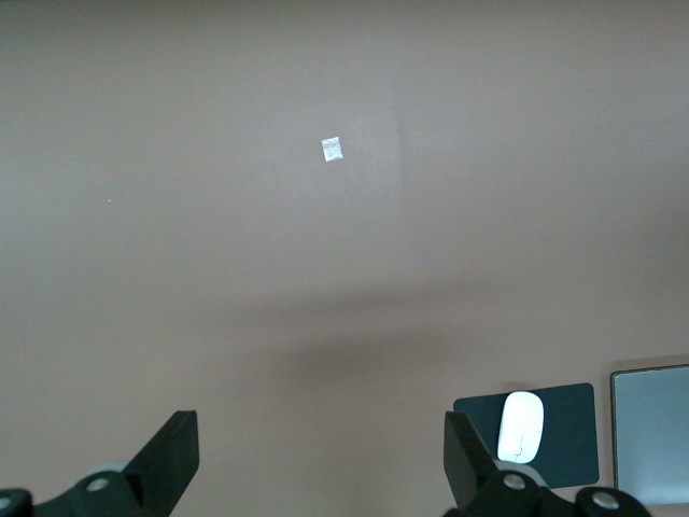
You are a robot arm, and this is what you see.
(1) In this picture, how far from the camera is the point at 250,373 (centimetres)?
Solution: It's 61.8 centimetres away.
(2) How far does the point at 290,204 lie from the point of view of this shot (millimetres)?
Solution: Approximately 583 millimetres.
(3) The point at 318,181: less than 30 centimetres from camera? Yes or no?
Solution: No.
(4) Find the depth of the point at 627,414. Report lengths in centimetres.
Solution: Around 61.3 centimetres.
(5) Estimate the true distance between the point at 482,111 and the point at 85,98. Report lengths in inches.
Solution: It's about 21.3 inches.
